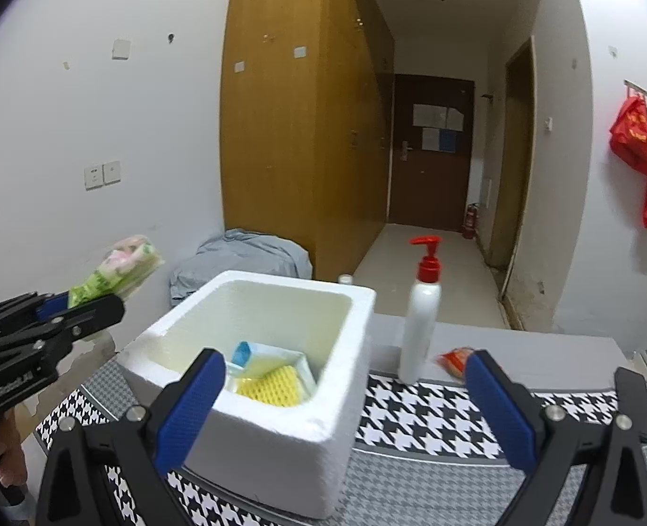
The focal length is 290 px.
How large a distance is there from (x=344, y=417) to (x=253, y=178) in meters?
1.488

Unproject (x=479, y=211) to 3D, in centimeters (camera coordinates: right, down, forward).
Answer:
(193.0, -65.8, 318.8)

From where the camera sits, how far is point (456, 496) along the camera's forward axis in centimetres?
19.7

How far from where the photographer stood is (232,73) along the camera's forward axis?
4.241ft

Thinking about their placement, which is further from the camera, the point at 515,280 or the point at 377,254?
the point at 377,254

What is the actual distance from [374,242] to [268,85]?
2207mm

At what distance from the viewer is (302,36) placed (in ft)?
3.609

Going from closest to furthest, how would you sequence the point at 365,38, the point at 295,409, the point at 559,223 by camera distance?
the point at 295,409
the point at 559,223
the point at 365,38

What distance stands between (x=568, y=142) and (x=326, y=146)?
1.292 meters

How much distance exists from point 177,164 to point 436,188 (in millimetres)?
3191

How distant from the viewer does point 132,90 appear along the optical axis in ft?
2.795

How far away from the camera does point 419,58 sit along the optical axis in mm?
2906

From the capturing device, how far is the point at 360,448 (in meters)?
0.273

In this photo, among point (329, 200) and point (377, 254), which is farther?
point (377, 254)

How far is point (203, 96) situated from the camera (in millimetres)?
1251

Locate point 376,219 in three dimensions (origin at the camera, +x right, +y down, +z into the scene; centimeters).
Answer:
(58.5, -47.7, 314.7)

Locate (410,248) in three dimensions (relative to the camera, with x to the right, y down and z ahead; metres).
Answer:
(0.932, -0.159, 3.009)

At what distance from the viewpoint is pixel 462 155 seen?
126.20 inches

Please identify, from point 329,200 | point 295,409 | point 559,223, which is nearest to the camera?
point 295,409

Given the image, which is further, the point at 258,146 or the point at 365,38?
the point at 365,38

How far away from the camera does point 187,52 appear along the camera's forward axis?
3.409ft

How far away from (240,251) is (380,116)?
2137 millimetres

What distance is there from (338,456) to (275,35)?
1645 mm
